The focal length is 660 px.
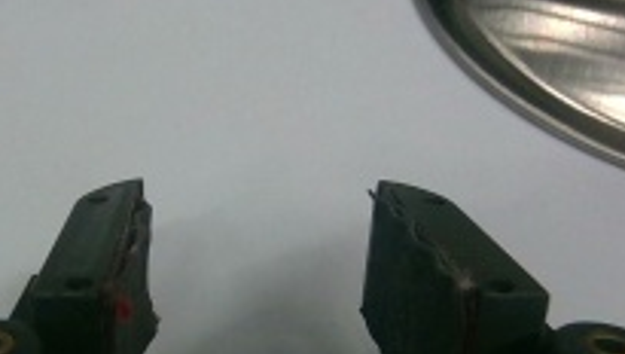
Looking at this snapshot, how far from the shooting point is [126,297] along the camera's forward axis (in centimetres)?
7.4

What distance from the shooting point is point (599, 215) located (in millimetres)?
141

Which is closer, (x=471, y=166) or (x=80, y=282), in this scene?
(x=80, y=282)

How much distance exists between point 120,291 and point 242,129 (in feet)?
0.27

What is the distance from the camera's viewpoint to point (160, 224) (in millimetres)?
132

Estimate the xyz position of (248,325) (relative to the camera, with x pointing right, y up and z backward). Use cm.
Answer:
(-1.2, -2.7, -12.0)

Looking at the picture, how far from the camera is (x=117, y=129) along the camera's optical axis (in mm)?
147

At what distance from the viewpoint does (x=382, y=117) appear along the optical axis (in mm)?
154

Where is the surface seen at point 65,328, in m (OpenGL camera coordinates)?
(-0.026, -0.016, -0.066)

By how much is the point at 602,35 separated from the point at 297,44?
0.229ft

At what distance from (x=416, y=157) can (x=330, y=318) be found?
0.142 feet

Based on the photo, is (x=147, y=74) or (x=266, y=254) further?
(x=147, y=74)

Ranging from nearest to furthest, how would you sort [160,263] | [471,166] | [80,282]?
[80,282], [160,263], [471,166]

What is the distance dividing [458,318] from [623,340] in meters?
0.01

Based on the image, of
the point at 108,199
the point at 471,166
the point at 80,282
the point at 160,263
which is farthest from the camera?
the point at 471,166

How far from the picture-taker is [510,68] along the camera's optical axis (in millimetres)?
161

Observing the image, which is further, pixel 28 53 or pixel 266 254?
pixel 28 53

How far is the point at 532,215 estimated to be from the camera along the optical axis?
0.458 ft

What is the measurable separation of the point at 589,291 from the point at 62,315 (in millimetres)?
99

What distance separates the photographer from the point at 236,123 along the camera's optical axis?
0.15m

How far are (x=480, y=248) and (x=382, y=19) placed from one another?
110mm

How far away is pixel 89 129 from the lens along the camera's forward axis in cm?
14.7

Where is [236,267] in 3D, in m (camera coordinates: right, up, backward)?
(-0.015, -0.017, -0.127)
